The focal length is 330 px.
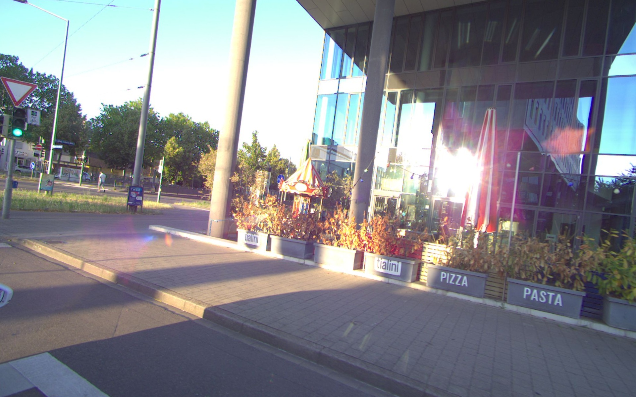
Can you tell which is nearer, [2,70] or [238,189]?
[238,189]

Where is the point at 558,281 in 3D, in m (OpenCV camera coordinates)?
(3.95, 1.18, 5.40)

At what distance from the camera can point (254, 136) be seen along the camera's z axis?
97.9 feet

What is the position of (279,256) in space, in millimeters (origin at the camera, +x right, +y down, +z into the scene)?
(-970, 1128, 7837)

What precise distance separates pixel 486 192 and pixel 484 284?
4143 mm

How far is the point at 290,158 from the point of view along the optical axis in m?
58.0

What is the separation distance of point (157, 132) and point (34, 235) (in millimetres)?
65458

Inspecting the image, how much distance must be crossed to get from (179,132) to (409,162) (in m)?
65.7

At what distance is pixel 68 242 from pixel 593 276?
973cm

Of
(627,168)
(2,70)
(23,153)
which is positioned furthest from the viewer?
(23,153)

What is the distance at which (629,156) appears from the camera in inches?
445

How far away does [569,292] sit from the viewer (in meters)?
5.00

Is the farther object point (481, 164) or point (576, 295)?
point (481, 164)

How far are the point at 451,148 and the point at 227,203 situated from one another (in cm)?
986

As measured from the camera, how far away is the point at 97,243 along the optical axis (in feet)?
23.4

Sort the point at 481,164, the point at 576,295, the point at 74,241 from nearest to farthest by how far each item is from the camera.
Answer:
the point at 576,295 < the point at 74,241 < the point at 481,164

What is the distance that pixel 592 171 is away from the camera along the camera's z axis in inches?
465

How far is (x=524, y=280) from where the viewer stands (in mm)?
5568

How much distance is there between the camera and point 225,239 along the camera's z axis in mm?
10112

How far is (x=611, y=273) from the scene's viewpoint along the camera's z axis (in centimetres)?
490

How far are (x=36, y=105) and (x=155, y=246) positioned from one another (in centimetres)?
6311

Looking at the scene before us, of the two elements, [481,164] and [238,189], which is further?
[238,189]

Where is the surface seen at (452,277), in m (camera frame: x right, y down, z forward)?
(2.37, 1.20, 5.83)
